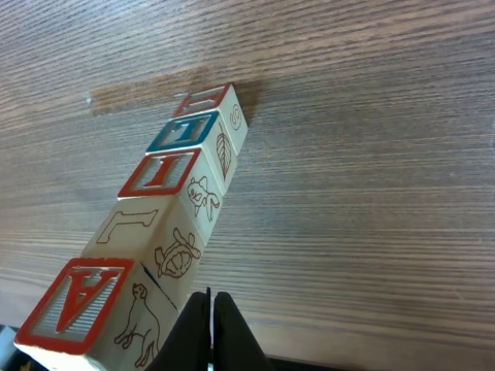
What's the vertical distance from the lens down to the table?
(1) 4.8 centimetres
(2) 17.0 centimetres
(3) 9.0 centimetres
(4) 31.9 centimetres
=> (2)
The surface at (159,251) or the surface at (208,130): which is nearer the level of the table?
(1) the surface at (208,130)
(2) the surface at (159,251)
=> (1)
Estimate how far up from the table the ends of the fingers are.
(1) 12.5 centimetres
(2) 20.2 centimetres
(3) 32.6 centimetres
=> (1)
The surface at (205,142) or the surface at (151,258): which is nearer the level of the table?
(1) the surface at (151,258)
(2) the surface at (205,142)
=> (2)
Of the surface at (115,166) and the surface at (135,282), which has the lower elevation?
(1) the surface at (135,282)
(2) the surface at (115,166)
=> (2)
